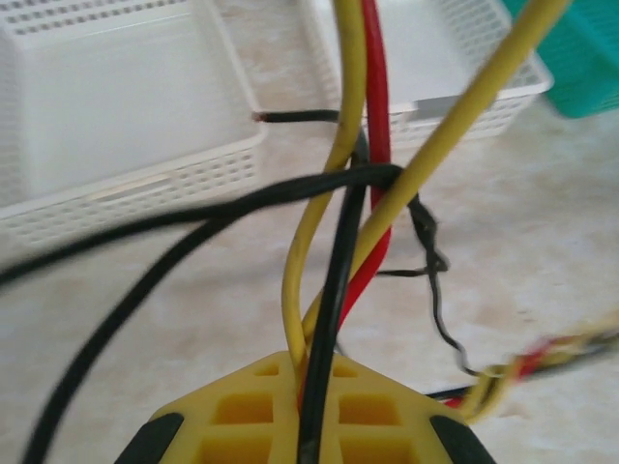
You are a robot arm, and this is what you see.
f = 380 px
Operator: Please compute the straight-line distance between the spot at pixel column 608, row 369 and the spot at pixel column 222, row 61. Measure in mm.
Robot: 489 mm.
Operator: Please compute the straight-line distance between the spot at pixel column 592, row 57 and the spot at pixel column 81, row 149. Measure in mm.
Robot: 548 mm.
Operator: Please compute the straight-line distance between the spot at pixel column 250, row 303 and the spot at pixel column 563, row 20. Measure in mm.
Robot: 431 mm.
